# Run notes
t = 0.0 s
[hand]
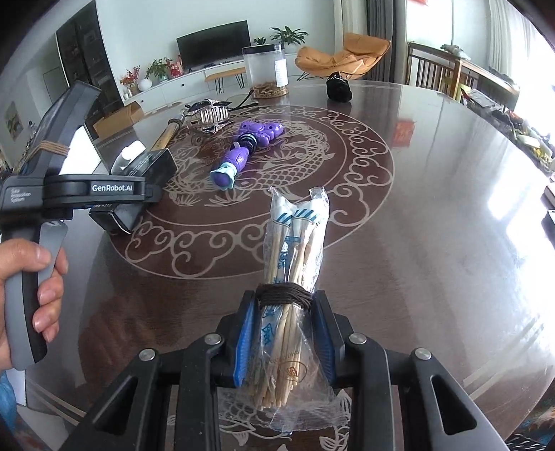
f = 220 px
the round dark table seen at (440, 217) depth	0.161 m.
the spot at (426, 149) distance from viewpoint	0.236 m.
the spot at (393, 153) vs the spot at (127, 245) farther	The spot at (393, 153).
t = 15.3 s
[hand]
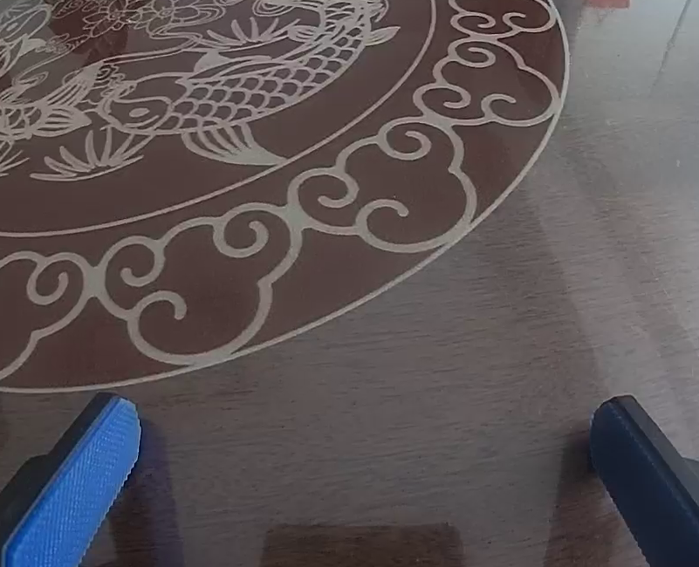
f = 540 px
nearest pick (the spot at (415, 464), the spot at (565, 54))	The spot at (415, 464).
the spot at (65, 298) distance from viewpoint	0.138 m.
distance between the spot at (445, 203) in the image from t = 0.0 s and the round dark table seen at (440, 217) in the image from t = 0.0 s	0.025 m.
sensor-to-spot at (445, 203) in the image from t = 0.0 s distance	0.171 m.
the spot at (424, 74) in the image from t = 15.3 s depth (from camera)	0.182 m.
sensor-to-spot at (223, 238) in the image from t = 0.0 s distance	0.173 m.
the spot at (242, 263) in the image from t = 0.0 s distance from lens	0.156 m.
